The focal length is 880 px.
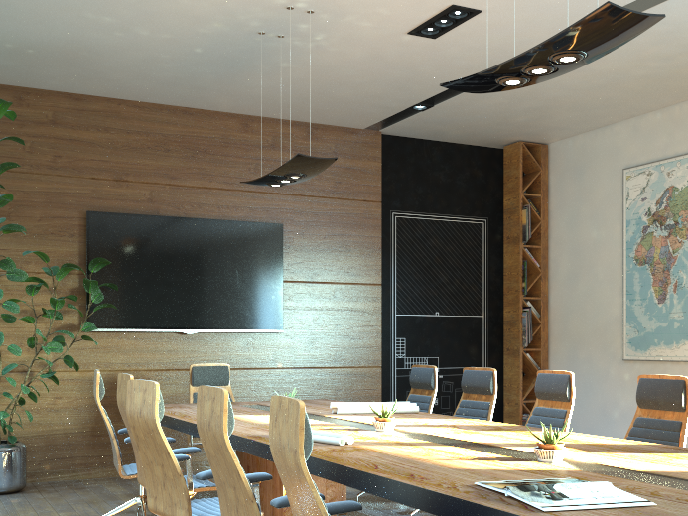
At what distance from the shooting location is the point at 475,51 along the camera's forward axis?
24.3 ft

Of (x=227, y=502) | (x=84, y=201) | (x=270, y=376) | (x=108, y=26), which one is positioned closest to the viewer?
(x=227, y=502)

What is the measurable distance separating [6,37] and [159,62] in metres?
1.22

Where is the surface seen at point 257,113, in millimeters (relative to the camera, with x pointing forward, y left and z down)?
(9409, 902, -1499)

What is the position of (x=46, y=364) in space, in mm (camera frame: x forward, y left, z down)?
(8328, 2823, 1013)

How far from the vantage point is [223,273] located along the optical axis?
29.9ft

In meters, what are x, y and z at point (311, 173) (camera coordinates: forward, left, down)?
(6.46, 0.24, -0.61)

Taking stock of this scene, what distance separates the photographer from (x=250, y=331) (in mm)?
9174

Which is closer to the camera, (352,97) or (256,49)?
(256,49)

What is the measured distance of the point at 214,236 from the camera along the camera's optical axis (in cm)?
911

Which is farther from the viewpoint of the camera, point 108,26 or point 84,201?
point 84,201

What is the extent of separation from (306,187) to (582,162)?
126 inches

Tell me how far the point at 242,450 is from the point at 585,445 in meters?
1.81

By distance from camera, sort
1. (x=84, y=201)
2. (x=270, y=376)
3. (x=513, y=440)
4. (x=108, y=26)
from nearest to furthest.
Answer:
(x=513, y=440)
(x=108, y=26)
(x=84, y=201)
(x=270, y=376)

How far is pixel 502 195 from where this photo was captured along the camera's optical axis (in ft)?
35.9

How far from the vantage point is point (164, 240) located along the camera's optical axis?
8866mm

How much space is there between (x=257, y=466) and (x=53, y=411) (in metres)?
2.90

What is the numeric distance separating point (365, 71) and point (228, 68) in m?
1.20

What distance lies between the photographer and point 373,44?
7.26 meters

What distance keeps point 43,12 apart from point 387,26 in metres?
2.53

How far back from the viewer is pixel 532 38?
7102 millimetres

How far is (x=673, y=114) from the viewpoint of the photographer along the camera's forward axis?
899 cm

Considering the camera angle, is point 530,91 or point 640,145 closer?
point 530,91
